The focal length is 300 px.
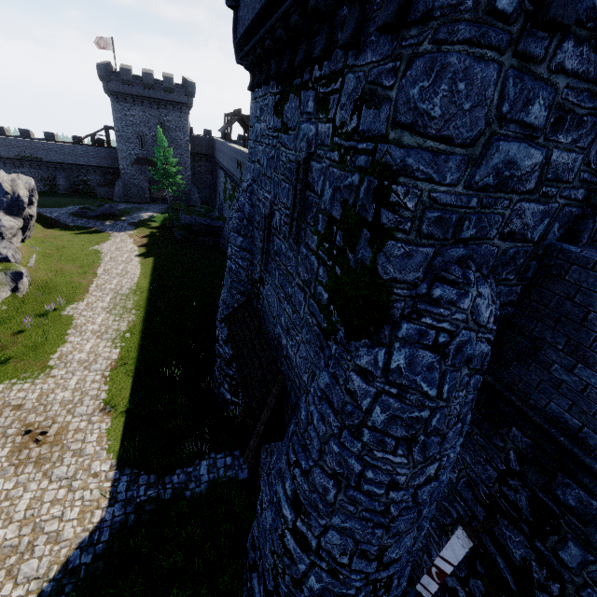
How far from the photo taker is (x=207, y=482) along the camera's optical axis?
37.0ft

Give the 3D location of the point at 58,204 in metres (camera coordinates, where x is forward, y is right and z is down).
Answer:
(38.78, -31.21, -12.18)

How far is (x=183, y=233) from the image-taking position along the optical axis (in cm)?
3400

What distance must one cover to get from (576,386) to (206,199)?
5589 cm

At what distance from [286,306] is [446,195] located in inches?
192

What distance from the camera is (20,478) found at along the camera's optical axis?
10.2 m

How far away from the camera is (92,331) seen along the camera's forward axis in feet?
57.8

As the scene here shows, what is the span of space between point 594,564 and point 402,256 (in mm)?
5682

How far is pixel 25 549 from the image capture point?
8711 millimetres

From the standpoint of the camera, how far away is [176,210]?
146 ft

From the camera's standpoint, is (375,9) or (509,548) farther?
(509,548)

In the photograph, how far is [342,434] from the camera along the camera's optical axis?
488cm

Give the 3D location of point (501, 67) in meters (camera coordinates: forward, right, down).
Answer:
(2.95, 2.01, -2.28)

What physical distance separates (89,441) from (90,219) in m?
32.1

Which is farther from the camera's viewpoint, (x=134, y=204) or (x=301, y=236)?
(x=134, y=204)

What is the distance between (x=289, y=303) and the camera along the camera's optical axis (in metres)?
7.45

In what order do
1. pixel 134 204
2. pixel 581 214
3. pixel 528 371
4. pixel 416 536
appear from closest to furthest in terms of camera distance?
pixel 581 214 < pixel 528 371 < pixel 416 536 < pixel 134 204

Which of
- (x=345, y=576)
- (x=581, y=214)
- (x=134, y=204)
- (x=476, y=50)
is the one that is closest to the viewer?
(x=476, y=50)

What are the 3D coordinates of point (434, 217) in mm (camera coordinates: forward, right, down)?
(3574, 1625, -966)

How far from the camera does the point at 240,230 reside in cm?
1158

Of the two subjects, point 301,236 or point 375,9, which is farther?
point 301,236

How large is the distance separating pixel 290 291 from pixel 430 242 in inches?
161

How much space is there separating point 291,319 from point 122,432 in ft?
32.9
